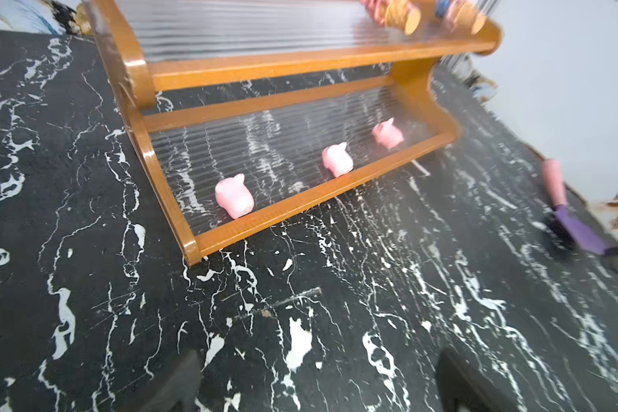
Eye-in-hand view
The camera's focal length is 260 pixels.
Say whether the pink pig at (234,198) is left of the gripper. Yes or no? Yes
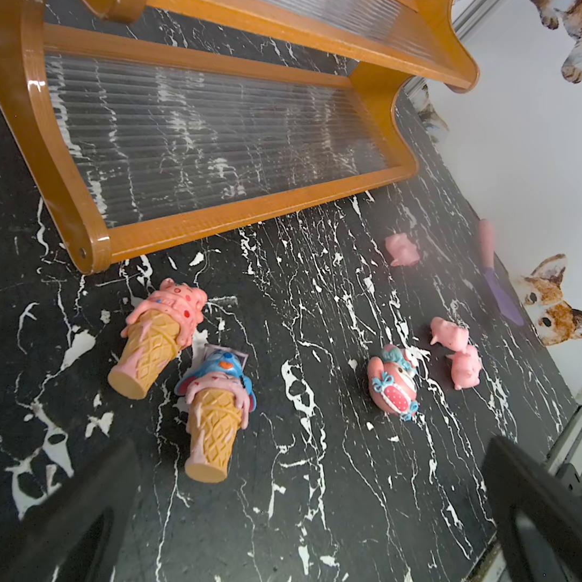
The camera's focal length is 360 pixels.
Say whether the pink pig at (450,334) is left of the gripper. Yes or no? No
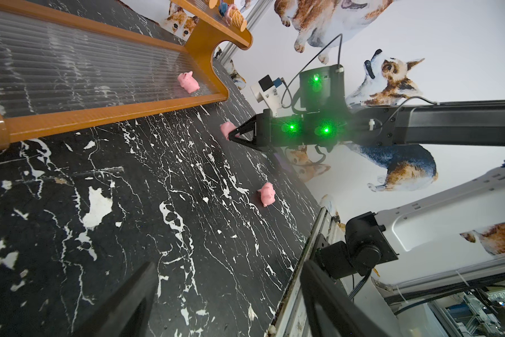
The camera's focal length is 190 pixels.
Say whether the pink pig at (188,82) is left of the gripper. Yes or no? Yes
